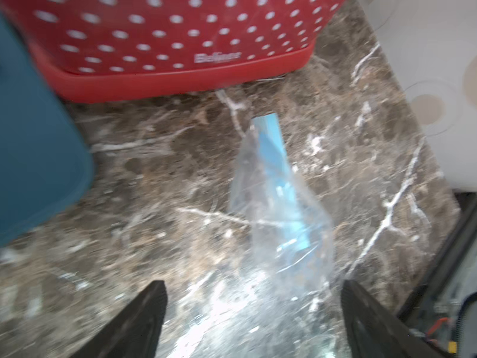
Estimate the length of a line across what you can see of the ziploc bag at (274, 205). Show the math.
True span ≈ 19.9 cm
Opposite edges: (242, 142), (318, 289)
Span in pixels = √((318 - 242)² + (289 - 142)²) = 165 px
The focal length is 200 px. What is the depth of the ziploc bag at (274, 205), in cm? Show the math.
Depth = focal length × true span / span in pixels = 200 × 19.9 / 165 = 24.1 cm
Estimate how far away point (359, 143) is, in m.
0.302
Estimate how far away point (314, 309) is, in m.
0.252
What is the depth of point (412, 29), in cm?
33.9
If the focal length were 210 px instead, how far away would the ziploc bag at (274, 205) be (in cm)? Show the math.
Depth = focal length × true span / span in pixels = 210 × 19.9 / 165 = 25.3 cm
